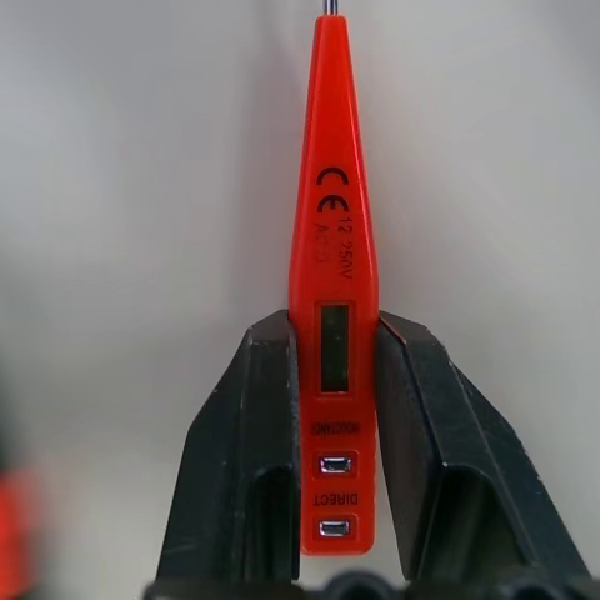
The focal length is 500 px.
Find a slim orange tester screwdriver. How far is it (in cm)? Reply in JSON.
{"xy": [334, 364], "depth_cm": 9.0}
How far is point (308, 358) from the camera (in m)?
0.09
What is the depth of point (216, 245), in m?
0.09
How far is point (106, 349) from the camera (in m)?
0.10
